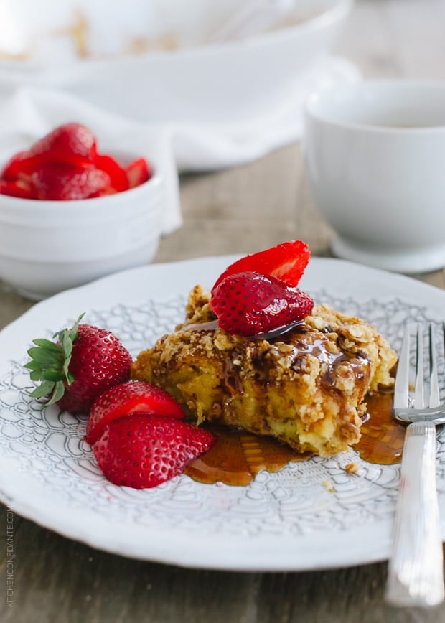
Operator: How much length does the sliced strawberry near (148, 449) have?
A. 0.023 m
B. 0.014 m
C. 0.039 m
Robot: C
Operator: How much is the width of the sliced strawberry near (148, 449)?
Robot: 0.024 m.
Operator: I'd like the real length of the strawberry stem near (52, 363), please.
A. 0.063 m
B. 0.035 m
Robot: B
